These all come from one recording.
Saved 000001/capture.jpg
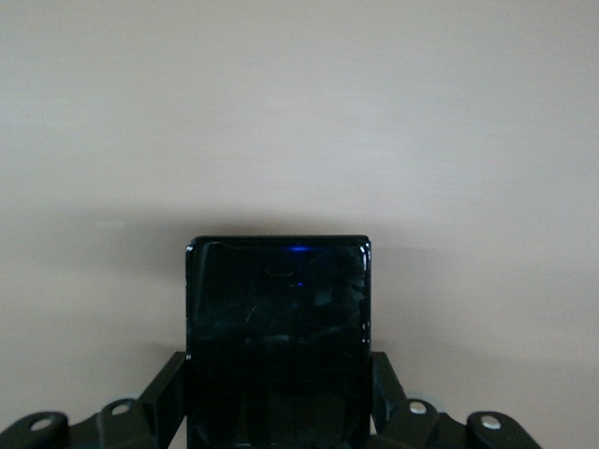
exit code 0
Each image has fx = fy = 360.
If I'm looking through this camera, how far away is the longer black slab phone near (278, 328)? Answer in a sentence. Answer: Along the camera's viewing axis, the longer black slab phone near (278, 328) is 13.4 centimeters out.
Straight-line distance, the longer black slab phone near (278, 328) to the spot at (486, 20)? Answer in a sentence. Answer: A string stretched from the longer black slab phone near (278, 328) to the spot at (486, 20) would measure 16.9 centimeters.
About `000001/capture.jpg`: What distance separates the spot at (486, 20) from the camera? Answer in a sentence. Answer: The photo places the spot at (486, 20) at a depth of 17.0 centimeters.
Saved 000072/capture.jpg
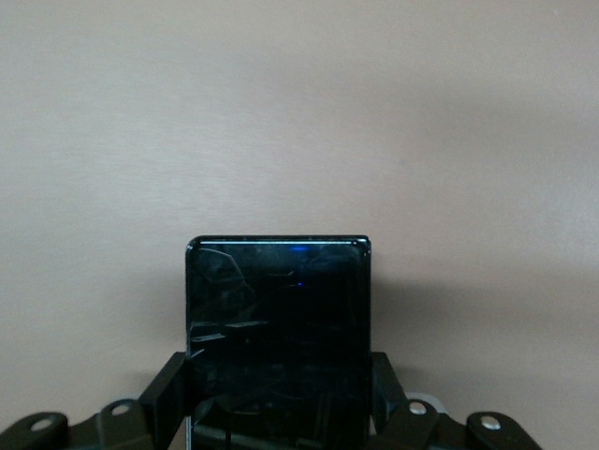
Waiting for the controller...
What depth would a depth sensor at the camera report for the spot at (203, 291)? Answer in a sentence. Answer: Along the camera's viewing axis, the spot at (203, 291) is 13.4 centimeters out.
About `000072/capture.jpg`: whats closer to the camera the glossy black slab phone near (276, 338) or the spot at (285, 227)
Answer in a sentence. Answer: Comparing the glossy black slab phone near (276, 338) and the spot at (285, 227), the smaller distance from the camera belongs to the glossy black slab phone near (276, 338).
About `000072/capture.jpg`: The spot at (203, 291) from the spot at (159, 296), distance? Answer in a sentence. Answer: Measured in 3D, the distance from the spot at (203, 291) to the spot at (159, 296) is 4.6 centimeters.
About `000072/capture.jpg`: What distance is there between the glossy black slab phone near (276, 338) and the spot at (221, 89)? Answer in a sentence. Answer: The glossy black slab phone near (276, 338) and the spot at (221, 89) are 11.6 centimeters apart.
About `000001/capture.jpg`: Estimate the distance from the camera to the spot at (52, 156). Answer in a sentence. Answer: Measured from the camera, the spot at (52, 156) is 17.4 centimeters away.
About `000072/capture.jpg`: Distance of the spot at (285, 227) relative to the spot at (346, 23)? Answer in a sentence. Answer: The distance from the spot at (346, 23) to the spot at (285, 227) is 10.4 centimeters.
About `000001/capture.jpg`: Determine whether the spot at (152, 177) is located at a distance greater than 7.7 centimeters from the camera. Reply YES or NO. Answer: YES
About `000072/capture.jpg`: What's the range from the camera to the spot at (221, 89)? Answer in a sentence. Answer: The spot at (221, 89) appears at a camera distance of 17.1 centimeters.
